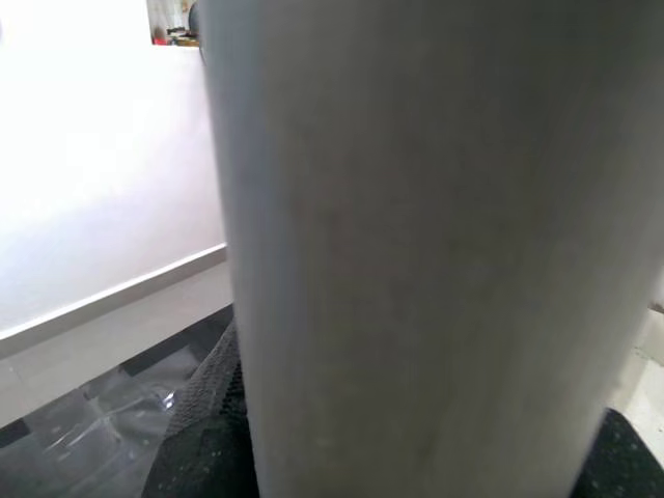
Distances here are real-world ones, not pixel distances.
### I'm wondering how far the spot at (452, 370) is from the spot at (321, 94). No need to be exact.
I'd say 3 centimetres.

### Give the depth of the spot at (452, 370) relative to the camera. No need to be exact.
Looks like 5 centimetres.

### The spot at (402, 371) is how far from the camera? No need to be exact.
Its depth is about 5 centimetres.

### So how far is the spot at (367, 230) from the spot at (402, 143)? No need to be exact.
Roughly 1 centimetre.

